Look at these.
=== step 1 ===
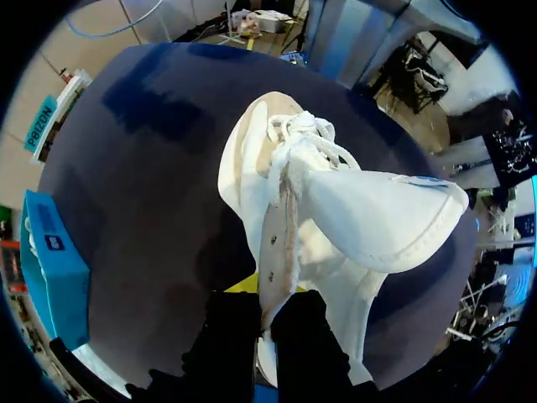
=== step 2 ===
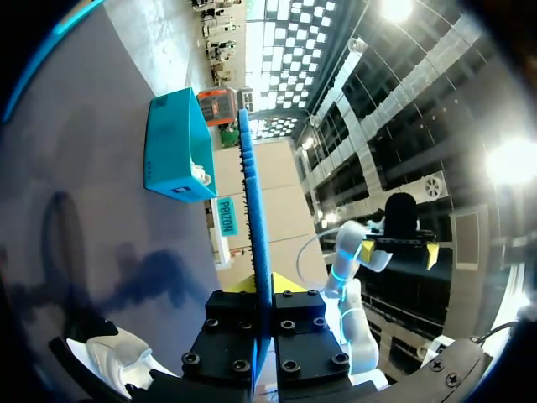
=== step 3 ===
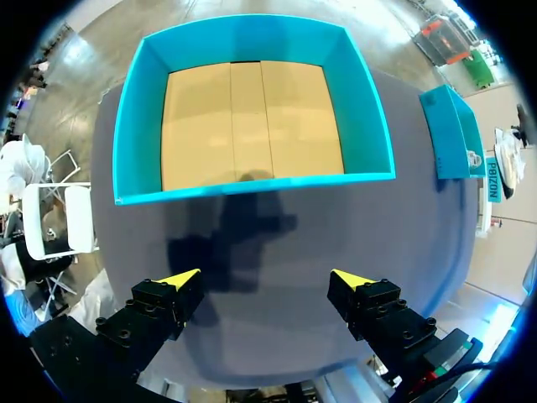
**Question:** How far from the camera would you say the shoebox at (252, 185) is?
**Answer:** 177 mm.

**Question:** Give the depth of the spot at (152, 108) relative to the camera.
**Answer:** 235 mm.

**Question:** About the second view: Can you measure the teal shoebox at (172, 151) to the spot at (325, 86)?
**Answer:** 7906 mm.

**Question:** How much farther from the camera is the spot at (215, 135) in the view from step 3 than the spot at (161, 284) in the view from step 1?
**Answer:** 62 mm.

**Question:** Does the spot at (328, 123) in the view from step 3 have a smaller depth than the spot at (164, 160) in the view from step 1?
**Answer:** No.

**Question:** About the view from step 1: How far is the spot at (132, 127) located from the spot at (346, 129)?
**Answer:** 448 mm.

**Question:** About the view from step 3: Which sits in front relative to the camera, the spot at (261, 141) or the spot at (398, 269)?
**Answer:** The spot at (261, 141).

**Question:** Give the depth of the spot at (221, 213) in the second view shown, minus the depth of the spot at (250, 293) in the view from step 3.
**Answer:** 1508 mm.

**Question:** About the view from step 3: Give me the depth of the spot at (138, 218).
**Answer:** 295 mm.

